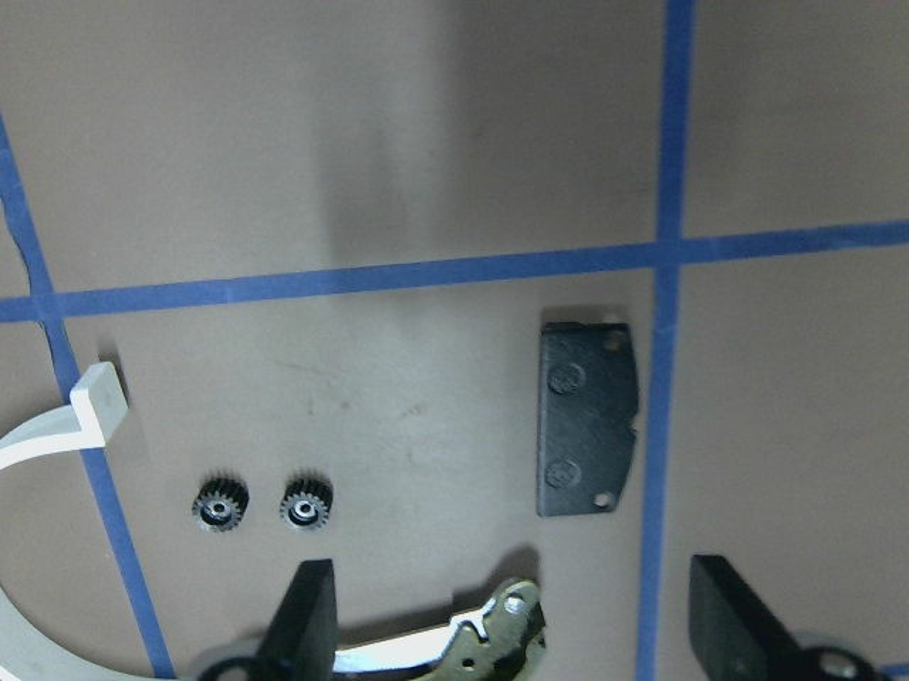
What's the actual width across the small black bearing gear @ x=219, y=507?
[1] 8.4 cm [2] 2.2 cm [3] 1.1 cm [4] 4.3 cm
2
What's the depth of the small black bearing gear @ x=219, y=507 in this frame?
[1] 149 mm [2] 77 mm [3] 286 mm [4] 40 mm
3
